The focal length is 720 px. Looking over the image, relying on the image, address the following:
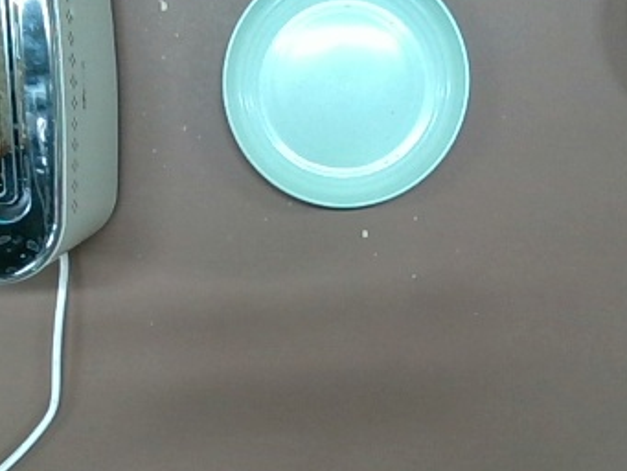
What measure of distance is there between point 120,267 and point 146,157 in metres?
0.098

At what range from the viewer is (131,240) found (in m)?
0.608

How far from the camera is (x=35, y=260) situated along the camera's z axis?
0.428 metres

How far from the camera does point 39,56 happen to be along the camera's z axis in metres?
0.408

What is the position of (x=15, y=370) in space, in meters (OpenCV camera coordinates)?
(-0.265, 0.120, 0.621)

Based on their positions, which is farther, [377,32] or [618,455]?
[618,455]

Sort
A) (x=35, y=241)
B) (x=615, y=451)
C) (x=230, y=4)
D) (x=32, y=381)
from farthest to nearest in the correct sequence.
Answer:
(x=615, y=451)
(x=32, y=381)
(x=230, y=4)
(x=35, y=241)

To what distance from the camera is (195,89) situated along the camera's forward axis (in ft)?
1.937

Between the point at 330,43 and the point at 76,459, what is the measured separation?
43.2cm

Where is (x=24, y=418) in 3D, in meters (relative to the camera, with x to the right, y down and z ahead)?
(-0.261, 0.165, 0.629)

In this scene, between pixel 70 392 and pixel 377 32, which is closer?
pixel 377 32

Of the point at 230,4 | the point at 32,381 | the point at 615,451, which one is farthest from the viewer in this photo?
the point at 615,451

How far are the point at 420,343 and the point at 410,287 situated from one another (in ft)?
0.170

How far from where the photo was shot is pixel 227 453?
64.7 cm

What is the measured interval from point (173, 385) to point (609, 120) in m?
0.444

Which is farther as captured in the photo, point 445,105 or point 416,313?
point 416,313

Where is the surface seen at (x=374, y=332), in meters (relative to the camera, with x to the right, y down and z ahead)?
(0.053, 0.086, 0.636)

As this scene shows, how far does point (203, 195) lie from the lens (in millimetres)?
606

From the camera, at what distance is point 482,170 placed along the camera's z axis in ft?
2.026

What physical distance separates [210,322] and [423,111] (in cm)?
25.7

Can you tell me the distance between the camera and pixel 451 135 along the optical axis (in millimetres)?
589

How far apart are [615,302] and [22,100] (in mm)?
518

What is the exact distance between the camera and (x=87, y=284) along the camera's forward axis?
61.2 centimetres
